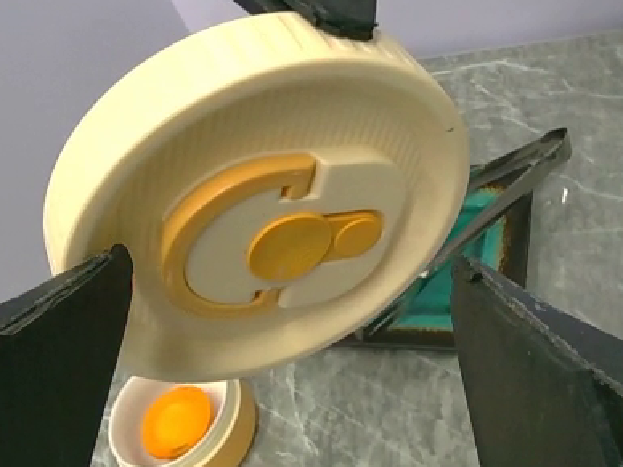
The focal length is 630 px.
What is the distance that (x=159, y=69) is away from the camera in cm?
12.9

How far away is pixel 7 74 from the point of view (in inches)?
28.28

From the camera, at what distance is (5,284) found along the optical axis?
0.72m

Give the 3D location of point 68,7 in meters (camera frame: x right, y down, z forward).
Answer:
(-0.314, -0.292, 0.791)

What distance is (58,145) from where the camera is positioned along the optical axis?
2.564 feet

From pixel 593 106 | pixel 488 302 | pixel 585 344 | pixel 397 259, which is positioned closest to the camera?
pixel 585 344

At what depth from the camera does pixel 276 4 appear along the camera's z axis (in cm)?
14.7

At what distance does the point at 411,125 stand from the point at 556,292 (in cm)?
41.0

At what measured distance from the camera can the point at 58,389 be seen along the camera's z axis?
0.11 m

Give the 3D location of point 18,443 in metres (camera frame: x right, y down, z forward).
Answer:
(-0.044, 0.032, 0.097)

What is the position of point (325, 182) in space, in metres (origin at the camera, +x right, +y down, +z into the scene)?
(0.003, -0.013, 0.153)

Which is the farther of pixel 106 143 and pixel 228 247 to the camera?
pixel 228 247

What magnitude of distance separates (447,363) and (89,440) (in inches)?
16.61

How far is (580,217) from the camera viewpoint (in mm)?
562

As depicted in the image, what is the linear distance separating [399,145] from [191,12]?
88.4 centimetres

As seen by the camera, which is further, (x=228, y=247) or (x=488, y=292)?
(x=228, y=247)

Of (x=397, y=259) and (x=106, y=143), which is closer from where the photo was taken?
(x=106, y=143)

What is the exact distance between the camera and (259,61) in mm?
125

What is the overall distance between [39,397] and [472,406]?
8.3 centimetres

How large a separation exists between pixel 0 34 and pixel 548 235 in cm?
63.3

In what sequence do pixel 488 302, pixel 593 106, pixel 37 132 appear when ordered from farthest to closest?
pixel 37 132 > pixel 593 106 > pixel 488 302

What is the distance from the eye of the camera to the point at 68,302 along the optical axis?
0.11 metres

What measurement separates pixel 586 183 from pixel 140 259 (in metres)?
0.53
